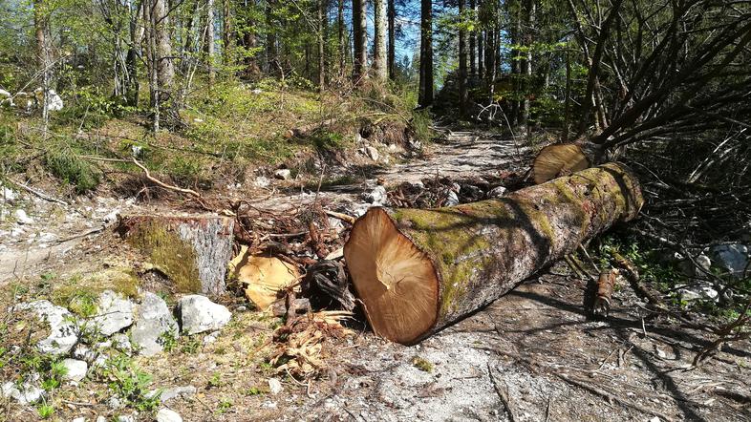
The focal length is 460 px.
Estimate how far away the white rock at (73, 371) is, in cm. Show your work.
Opposite edges: (63, 366), (88, 366)
True span ≈ 13.2 cm
Span in pixels = 88 − 63 = 25 px
Depth = focal length × true span / span in pixels = 460 × 13.2 / 25 = 242.9 cm
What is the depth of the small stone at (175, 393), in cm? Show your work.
Opposite edges: (158, 397), (196, 388)
True span ≈ 21.3 cm
Span in pixels = √((196 − 158)² + (397 − 388)²) = 39 px
Depth = focal length × true span / span in pixels = 460 × 21.3 / 39 = 251.2 cm
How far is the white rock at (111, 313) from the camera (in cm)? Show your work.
Opposite edges: (110, 290), (110, 335)
True span ≈ 28.7 cm
Span in pixels = 335 − 290 = 45 px
Depth = focal length × true span / span in pixels = 460 × 28.7 / 45 = 293.4 cm
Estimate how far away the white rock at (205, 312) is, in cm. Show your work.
Opposite edges: (179, 314), (232, 314)
True span ≈ 36.0 cm
Span in pixels = 232 − 179 = 53 px
Depth = focal length × true span / span in pixels = 460 × 36.0 / 53 = 312.5 cm
